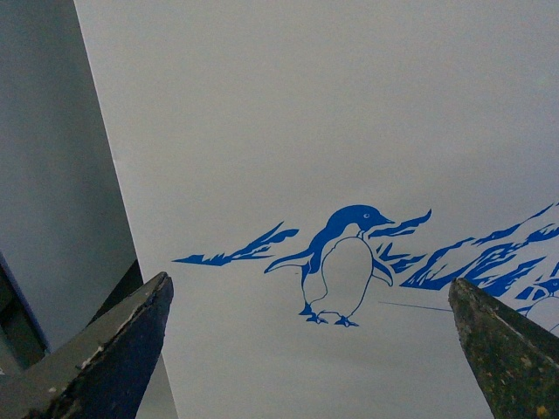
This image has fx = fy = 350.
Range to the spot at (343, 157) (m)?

around 0.238 m

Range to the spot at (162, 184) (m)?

around 0.269 m

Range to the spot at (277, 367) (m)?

around 0.362 m

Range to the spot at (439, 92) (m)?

around 0.212 m

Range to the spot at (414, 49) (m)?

around 0.202 m

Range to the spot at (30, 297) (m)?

around 0.499 m

